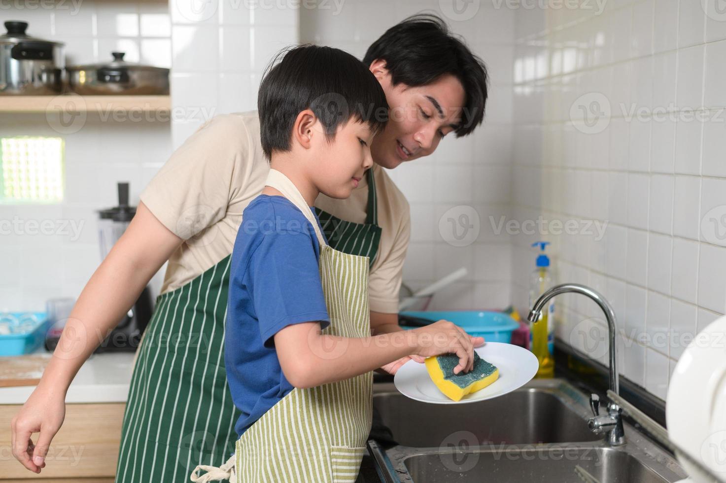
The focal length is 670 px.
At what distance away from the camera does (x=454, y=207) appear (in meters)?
2.18

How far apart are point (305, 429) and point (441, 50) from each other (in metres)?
0.69

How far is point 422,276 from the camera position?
2188 millimetres

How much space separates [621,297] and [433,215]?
0.81 metres

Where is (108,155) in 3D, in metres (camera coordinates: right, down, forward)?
(-0.80, -0.27, 2.10)

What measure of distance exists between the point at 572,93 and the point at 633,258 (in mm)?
505

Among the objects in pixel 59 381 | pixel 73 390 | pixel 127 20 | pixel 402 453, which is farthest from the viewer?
pixel 127 20

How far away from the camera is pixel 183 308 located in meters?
1.18

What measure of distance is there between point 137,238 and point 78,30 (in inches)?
50.3

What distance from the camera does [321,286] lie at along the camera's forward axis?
0.85 metres

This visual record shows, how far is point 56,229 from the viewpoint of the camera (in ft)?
6.92

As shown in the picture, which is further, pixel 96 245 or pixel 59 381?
pixel 96 245

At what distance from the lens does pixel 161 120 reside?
2086 mm

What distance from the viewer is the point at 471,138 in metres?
2.16

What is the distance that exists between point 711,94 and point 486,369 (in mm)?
602

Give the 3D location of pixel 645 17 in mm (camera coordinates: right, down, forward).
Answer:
(562, -445, 1340)

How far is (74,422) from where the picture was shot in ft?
5.32

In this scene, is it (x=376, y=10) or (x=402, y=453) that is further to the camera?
(x=376, y=10)

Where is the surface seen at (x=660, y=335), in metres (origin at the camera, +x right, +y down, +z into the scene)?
(0.58, 0.18, 1.30)

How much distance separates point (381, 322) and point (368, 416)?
317 mm

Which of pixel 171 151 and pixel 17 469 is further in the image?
pixel 171 151

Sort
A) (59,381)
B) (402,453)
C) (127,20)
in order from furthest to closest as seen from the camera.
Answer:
(127,20) → (402,453) → (59,381)

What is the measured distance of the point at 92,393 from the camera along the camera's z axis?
1.62 m
